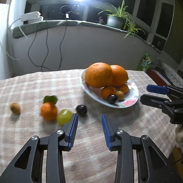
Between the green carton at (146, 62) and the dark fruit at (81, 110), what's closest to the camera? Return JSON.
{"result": "dark fruit"}
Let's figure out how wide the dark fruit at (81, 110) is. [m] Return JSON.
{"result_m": 0.023}
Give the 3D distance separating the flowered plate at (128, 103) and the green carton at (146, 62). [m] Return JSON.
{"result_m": 0.802}
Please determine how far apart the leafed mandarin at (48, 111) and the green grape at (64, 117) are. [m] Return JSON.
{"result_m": 0.031}
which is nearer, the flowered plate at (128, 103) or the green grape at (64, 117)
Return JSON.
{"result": "green grape"}
